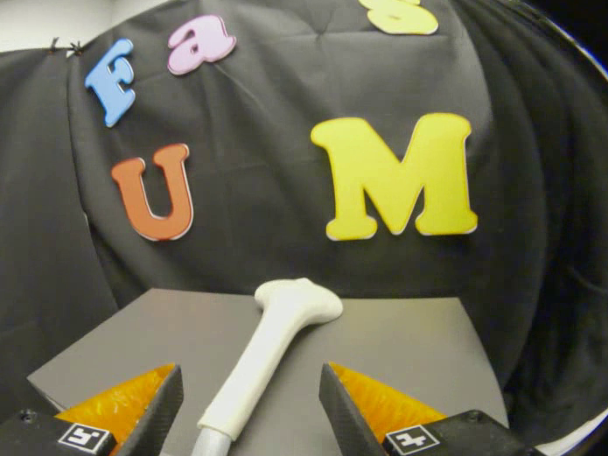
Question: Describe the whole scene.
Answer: A long white object with a wider, rounded end lies on a grey surface between two gripper fingers with orange parts. Behind it hangs a wrinkled black cloth decorated with colourful letters, including a blue F, a pink a, an orange U and a yellow M.

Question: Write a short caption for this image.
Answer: Gripper facing a white object and colourful letters

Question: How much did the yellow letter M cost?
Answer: The photo can't show what the letter M cost.

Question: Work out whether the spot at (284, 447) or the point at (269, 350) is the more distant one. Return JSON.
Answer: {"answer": "point at (269, 350)"}

